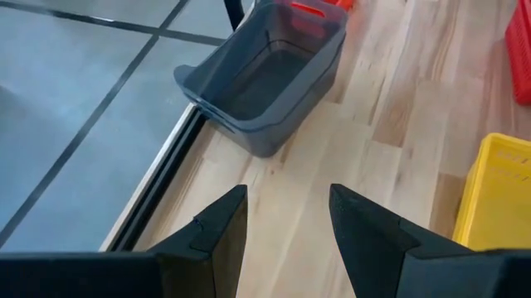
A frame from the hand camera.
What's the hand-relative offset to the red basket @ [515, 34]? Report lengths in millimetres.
right: 313, then up: 81, then forward: 285
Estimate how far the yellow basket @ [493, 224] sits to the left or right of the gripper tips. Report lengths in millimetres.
right: 225
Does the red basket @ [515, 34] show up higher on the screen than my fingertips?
yes
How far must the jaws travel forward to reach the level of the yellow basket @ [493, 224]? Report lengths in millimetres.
138
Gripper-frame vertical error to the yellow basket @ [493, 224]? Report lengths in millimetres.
down: 111
